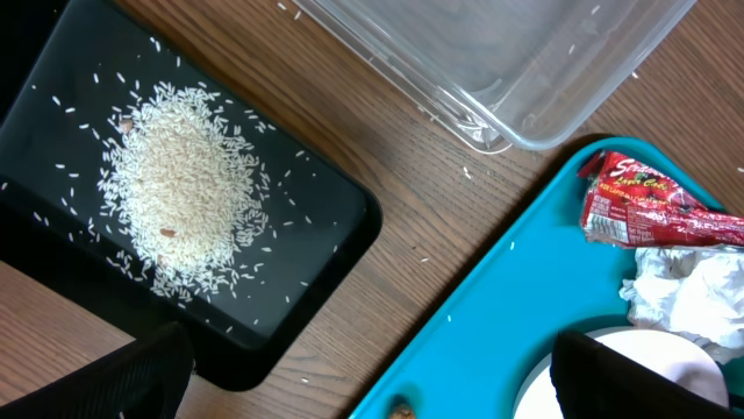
Could you check if the red snack wrapper is to the left or right of the shallow black rectangular tray at (99, 44) in this image?
right
What lateral direction should the gripper take to approach the teal tray at (538, 290)?
right
If the robot picked up the shallow black rectangular tray at (99, 44), which way would it have to carry it in the image to reach the teal tray at (538, 290), down or up?
down
In screen terms, is the teal tray at (538, 290) up or down from the red snack wrapper?
down
